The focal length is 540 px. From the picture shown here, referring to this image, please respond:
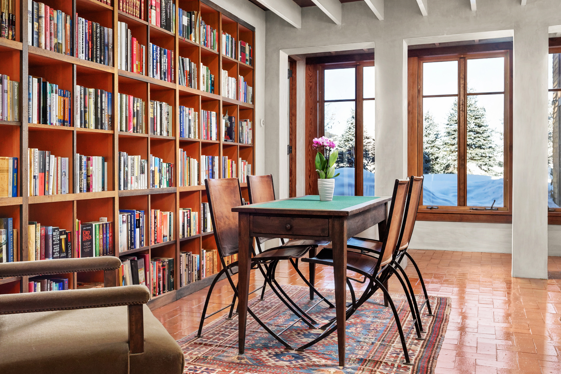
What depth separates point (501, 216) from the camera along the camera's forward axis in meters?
7.42

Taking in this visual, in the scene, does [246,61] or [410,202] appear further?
[246,61]

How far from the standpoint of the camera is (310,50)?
6.87 metres

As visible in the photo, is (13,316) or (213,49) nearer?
(13,316)

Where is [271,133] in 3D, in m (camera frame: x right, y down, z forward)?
(-0.12, -0.69, 6.84)

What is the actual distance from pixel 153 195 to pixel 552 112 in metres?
5.60

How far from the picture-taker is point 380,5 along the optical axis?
6.39 meters

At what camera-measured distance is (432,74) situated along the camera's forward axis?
7.74 m

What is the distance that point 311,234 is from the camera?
3.12m

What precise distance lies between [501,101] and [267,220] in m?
5.44

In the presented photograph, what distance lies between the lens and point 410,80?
7758mm

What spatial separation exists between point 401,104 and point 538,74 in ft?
4.82

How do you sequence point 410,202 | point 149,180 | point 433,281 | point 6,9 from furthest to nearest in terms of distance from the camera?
point 433,281 > point 149,180 > point 410,202 > point 6,9

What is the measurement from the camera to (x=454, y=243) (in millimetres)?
7562

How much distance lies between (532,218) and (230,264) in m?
3.66

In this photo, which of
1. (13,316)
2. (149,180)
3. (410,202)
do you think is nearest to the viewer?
(13,316)

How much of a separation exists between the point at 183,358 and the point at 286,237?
4.33 ft

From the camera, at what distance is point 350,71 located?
8118mm

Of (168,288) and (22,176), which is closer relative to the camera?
(22,176)

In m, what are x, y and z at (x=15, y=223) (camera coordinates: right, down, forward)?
(-1.55, 0.21, 3.10)

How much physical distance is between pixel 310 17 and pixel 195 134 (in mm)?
2564

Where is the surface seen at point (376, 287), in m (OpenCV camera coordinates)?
(0.59, 0.61, 3.41)

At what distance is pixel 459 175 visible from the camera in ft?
25.4
